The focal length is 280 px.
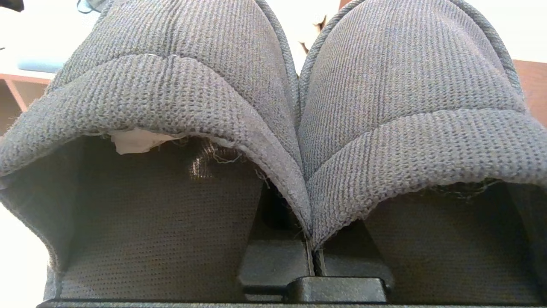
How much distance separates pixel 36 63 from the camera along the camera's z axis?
691 mm

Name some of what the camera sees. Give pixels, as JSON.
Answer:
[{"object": "slippers", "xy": [179, 86]}]
